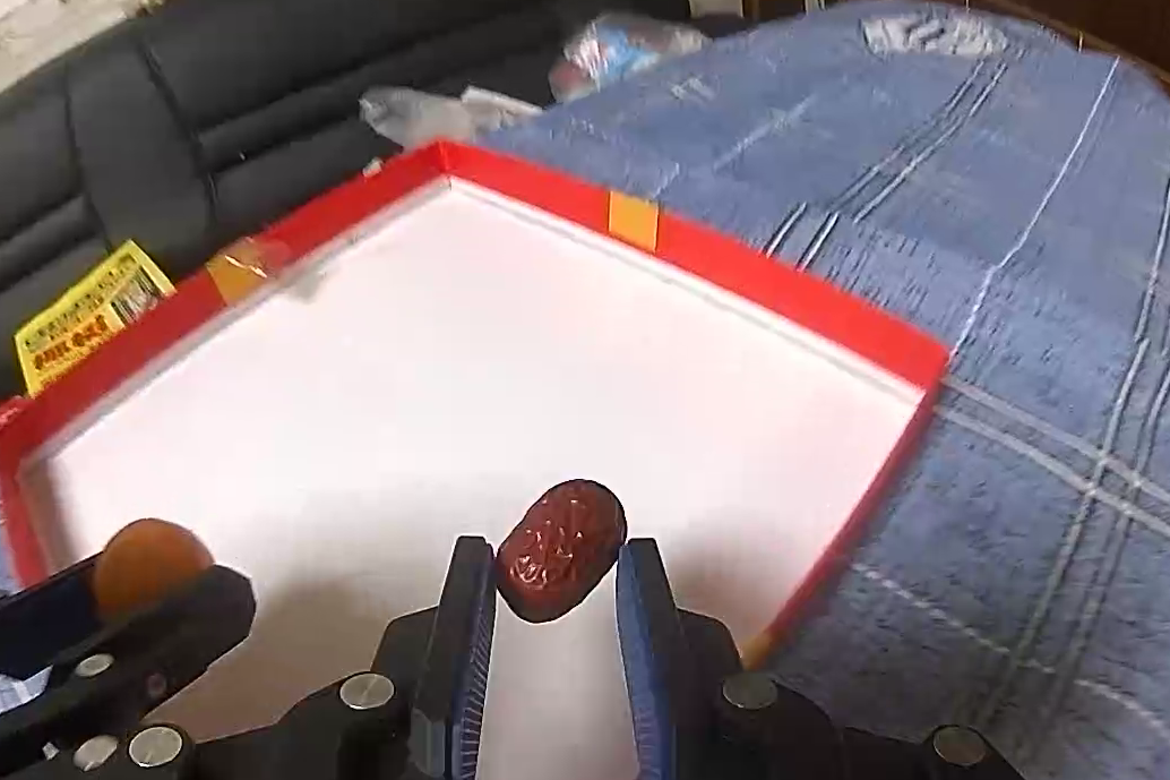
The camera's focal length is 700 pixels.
Operator: Which direction, left or right, must x grow across the image so that the red date gets a smaller x than the orange at (148, 560)?
Robot: Left
Operator: In pixel coordinates, is x of the red date minus x of the orange at (148, 560) negative or positive?
Robot: Positive
